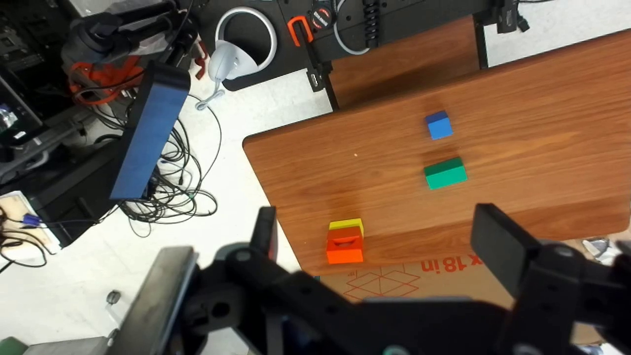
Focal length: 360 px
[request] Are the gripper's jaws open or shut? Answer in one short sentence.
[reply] The jaws are open, with a wide gap between them.
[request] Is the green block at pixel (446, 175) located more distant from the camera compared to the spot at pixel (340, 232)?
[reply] No.
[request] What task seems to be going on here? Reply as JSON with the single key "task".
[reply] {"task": "picking up or arranging small coloured blocks on a wooden board"}
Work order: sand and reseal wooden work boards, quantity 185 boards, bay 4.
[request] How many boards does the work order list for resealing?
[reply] 185 boards
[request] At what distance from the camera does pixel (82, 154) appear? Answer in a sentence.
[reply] From the look of it, pixel (82, 154) is 158.1 cm from the camera.
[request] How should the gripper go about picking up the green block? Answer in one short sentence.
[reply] Line the jaws up with its two long sides and close them gently before lifting.
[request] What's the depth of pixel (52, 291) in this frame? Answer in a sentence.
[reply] The scene depth at pixel (52, 291) is 246.4 cm.
